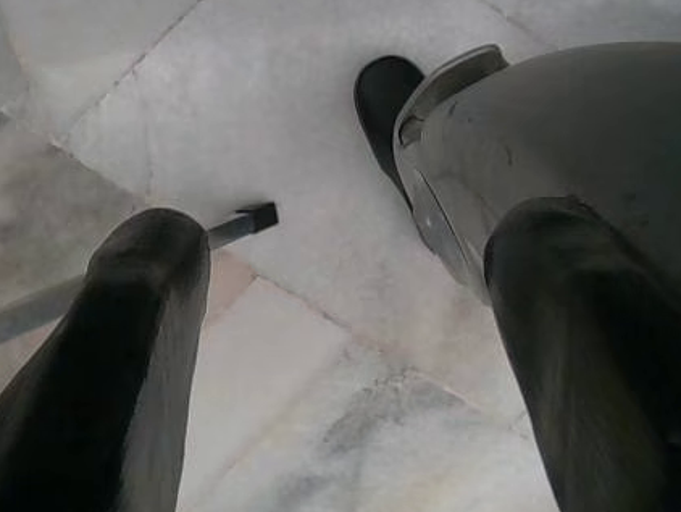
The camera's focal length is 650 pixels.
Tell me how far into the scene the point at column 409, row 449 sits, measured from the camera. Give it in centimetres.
67.4 cm

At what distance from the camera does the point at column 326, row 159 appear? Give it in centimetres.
58.8 cm

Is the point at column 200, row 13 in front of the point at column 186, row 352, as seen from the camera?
No

